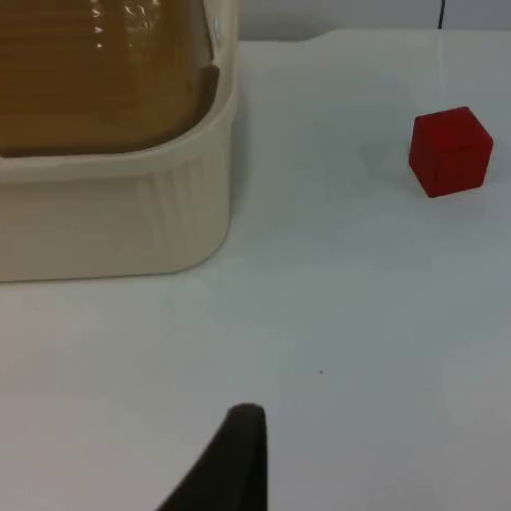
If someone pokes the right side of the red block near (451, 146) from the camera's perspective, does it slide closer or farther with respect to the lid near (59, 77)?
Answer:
closer
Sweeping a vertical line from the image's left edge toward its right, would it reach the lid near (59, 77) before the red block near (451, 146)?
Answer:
yes
